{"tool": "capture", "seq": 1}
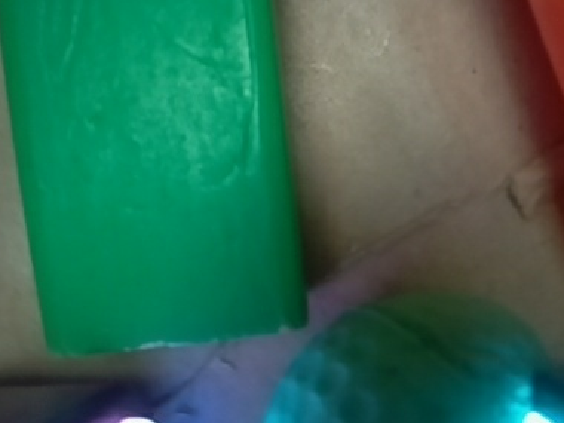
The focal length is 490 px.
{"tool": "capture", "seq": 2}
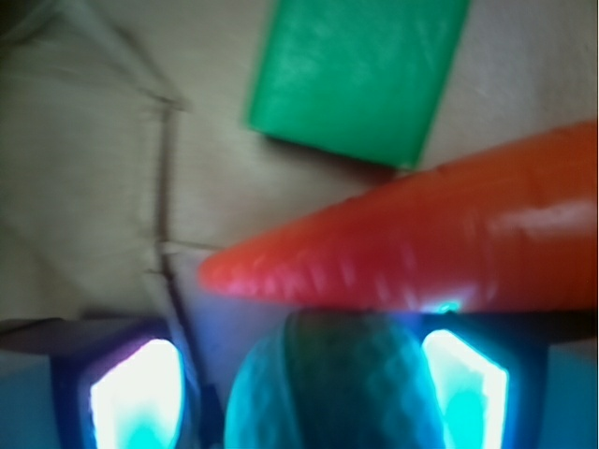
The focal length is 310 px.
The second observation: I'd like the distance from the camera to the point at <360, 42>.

4.6 cm

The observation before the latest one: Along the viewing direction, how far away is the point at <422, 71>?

7.6 cm

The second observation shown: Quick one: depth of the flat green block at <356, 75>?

4.7 cm

